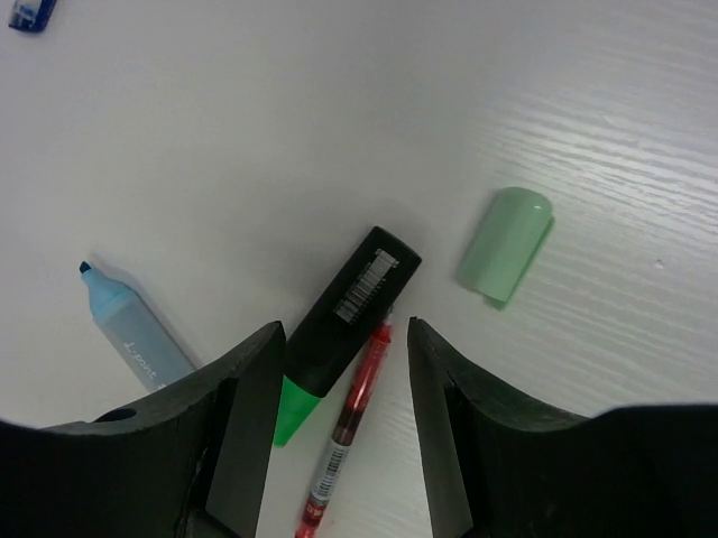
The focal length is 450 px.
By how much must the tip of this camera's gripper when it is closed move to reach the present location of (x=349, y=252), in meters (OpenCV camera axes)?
(0.000, -0.028, 0.041)

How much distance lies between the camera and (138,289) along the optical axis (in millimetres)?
213

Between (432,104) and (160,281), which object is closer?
(432,104)

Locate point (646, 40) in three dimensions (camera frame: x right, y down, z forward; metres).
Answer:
(0.103, -0.084, 0.158)

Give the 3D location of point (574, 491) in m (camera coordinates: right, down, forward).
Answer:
(0.019, 0.020, 0.040)

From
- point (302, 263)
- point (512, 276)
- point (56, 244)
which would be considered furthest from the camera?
point (56, 244)

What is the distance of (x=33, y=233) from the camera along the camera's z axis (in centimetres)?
22.1

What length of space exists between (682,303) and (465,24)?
0.444 feet

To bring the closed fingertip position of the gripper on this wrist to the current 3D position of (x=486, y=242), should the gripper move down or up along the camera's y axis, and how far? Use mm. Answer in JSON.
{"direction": "up", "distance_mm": 30}

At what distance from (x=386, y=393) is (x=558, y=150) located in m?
0.122

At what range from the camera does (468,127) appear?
6.86 inches

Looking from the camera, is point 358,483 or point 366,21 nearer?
point 366,21

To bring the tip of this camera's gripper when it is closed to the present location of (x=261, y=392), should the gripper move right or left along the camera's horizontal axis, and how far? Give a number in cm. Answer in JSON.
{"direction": "left", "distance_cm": 2.0}

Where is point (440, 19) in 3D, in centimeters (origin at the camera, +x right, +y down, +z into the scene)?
(3.1, -9.9, 17.2)

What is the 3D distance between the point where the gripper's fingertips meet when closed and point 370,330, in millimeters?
36

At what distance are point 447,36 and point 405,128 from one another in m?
0.038

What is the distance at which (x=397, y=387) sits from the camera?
19.3cm

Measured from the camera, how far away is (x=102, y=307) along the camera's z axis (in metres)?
0.203

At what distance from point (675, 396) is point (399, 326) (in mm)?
111

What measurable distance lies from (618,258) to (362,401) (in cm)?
11.8

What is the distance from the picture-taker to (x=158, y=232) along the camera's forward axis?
0.679 feet

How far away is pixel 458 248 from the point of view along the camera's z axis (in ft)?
0.592

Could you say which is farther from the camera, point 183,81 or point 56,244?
point 56,244

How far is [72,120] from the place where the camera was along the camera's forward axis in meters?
0.209

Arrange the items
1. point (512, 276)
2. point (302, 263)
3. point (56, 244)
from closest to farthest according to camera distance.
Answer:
1. point (512, 276)
2. point (302, 263)
3. point (56, 244)

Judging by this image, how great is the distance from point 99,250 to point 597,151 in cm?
22.5

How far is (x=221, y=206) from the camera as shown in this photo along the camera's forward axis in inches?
7.84
